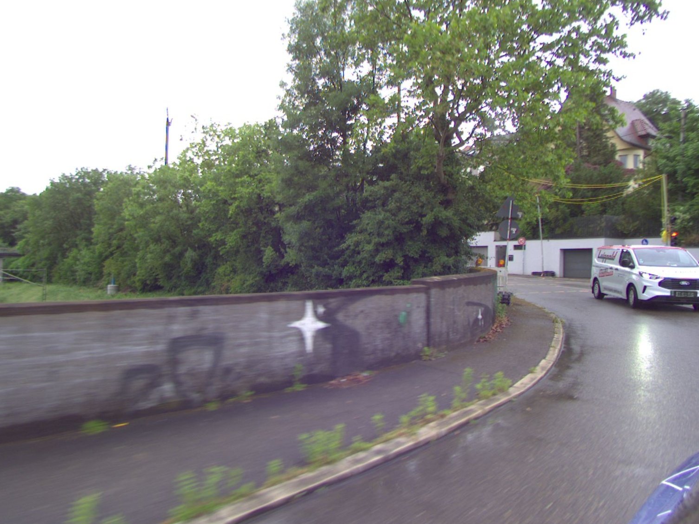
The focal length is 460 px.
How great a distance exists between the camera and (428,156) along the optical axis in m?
16.1

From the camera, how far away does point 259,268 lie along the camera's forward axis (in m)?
28.2

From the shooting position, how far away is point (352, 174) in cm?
1813

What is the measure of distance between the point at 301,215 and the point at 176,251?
63.0ft

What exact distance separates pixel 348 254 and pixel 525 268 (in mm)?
24227

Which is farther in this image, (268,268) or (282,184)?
(268,268)

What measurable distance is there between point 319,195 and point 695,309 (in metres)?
12.4

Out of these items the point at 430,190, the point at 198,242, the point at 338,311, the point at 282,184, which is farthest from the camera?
the point at 198,242

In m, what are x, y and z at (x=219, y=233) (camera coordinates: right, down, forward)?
(-8.41, -1.80, 29.06)

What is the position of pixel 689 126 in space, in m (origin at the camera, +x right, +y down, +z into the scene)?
(20.97, -8.10, 30.65)

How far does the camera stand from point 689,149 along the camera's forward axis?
2941 cm

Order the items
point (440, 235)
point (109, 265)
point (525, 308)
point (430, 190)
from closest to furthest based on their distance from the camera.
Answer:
point (525, 308), point (430, 190), point (440, 235), point (109, 265)

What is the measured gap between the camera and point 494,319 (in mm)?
9498

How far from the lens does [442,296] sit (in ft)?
22.6

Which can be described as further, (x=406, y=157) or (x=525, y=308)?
(x=406, y=157)

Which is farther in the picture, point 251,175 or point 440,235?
point 251,175

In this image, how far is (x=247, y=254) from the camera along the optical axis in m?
30.5

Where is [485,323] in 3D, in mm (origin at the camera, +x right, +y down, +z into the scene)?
(2426, 1070, 8609)

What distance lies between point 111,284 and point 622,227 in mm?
49827

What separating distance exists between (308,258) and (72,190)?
61156 mm

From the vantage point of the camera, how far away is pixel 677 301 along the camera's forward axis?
14.8 metres

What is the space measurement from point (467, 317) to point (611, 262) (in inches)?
481

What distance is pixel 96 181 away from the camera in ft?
221
